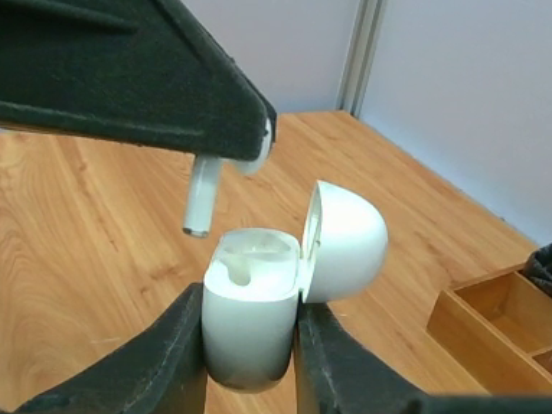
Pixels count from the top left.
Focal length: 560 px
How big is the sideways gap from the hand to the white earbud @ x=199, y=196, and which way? Left by 1cm.
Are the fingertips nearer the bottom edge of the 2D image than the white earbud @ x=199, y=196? Yes.
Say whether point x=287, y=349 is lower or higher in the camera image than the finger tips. Lower.
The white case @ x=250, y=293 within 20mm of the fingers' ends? No.
